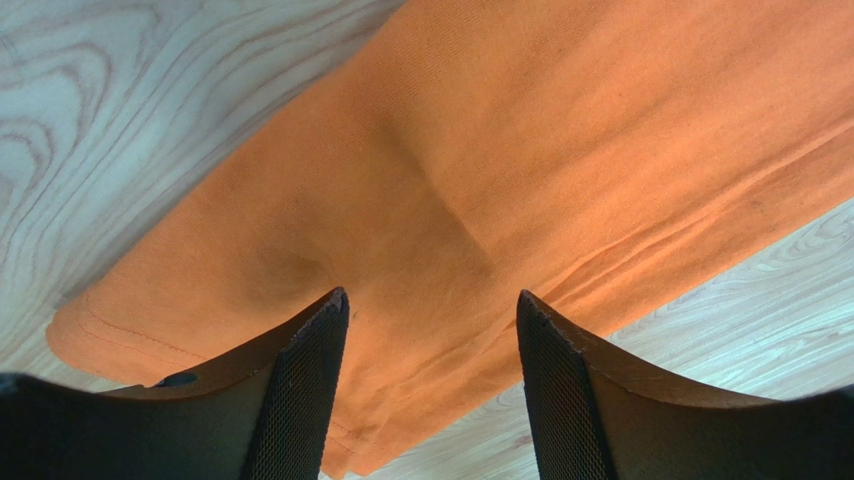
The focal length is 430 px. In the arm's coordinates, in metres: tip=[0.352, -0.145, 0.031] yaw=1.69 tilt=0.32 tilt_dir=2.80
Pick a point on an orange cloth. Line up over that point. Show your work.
Orange cloth: at (564, 149)
Spot straight below the gripper: (425, 274)
Offset right in the picture ≈ 0.045 m
Offset up in the picture ≈ 0.048 m
Picture right, in the arm's axes = (cos(yaw), sin(yaw)) = (cos(1.69), sin(1.69)) = (-0.119, 0.993)
Picture up, in the arm's axes = (-sin(yaw), cos(yaw)) = (-0.993, -0.119)
Move = offset right × picture right + offset up × picture up = 0.045 × (-0.119, 0.993) + 0.048 × (-0.993, -0.119) = (-0.053, 0.039) m
Goal = tip + move = (0.352, -0.145) + (-0.053, 0.039) = (0.299, -0.106) m
Length of the move = √((-0.053)² + 0.039²) = 0.066 m
Lined up before moving (within 0.02 m)? 0.066 ≥ 0.02, so no
